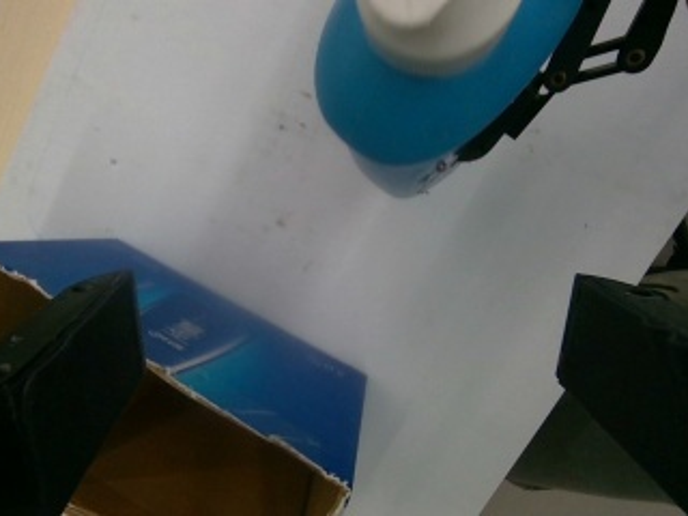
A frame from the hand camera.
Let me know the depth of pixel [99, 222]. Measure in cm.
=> 39.1
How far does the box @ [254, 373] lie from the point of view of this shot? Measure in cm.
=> 28.1
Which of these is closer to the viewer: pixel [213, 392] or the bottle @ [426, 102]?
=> bottle @ [426, 102]
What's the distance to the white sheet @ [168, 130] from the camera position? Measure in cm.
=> 37.9
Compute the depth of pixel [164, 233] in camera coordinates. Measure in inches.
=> 15.2
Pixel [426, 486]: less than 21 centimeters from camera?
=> nope
